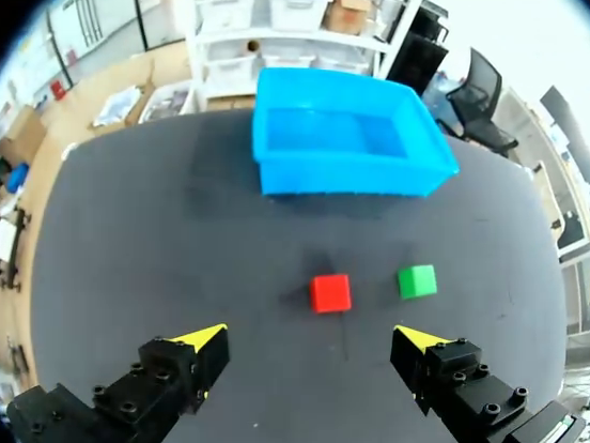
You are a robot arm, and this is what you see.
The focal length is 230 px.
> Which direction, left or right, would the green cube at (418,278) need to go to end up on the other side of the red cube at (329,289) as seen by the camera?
left
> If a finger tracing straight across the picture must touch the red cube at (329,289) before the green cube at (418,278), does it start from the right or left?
left
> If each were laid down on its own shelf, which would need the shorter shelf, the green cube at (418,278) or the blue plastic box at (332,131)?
the green cube
